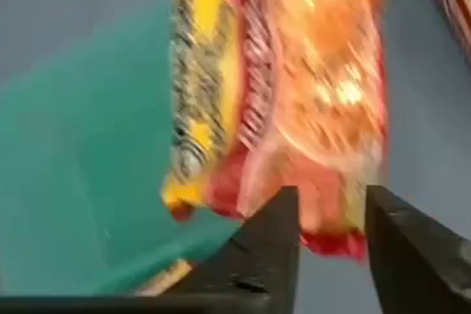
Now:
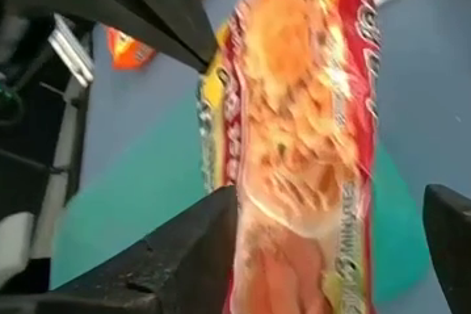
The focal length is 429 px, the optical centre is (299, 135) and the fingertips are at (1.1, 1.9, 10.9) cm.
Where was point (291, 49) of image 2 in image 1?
[335, 27]
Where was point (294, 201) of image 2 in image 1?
[324, 142]
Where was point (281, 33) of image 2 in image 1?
[326, 11]
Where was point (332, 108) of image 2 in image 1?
[365, 82]
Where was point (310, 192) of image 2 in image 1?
[338, 138]
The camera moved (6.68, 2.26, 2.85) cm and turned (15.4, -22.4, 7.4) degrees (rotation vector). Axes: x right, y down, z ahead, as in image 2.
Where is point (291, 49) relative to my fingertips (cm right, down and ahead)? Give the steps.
Match in image 1: (335, 27)
Lens distortion: small
Without the rotation = (335, 27) rotated by (-15.4, 22.4, -7.4) degrees = (507, 125)
Disparity in x = 507 - 291 = 216 px
Pixels from centre = 507 - 299 = 208 px
Depth = (focal length * move right - pixels from centre * move ahead) / disparity = (429 * 6.68 - 208 * 2.85) / 216 = (2865.72 - 592.8) / 216 = 2272.92 / 216 = 10.5 cm
Right of the camera = (x - centre x) * depth / focal length = (291 - 299) * 10.5 / 429 = -0.2 cm
Down from the camera = (y - centre y) * depth / focal length = (49 - 135) * 10.5 / 429 = -2.1 cm
Offset = (right, down, depth) - fingertips = (-0.2, -2.1, 10.5) - (1.1, 1.9, 10.9) = (-1.3, -4.0, -0.4) cm
Would the fingertips close on that exact spot? no
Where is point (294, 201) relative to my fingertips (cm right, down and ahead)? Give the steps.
Match in image 1: (324, 142)
Lens distortion: small
Without the rotation = (324, 142) rotated by (-15.4, 22.4, -7.4) degrees = (521, 254)
Disparity in x = 521 - 294 = 227 px
Pixels from centre = 521 - 299 = 222 px
Depth = (focal length * move right - pixels from centre * move ahead) / disparity = (429 * 6.68 - 222 * 2.85) / 227 = (2865.72 - 632.7) / 227 = 2233.02 / 227 = 9.8 cm
Right of the camera = (x - centre x) * depth / focal length = (294 - 299) * 9.8 / 429 = -0.1 cm
Down from the camera = (y - centre y) * depth / focal length = (201 - 135) * 9.8 / 429 = 1.5 cm
Offset = (right, down, depth) - fingertips = (-0.1, 1.5, 9.8) - (1.1, 1.9, 10.9) = (-1.2, -0.4, -1.1) cm
Would the fingertips close on that exact spot? yes
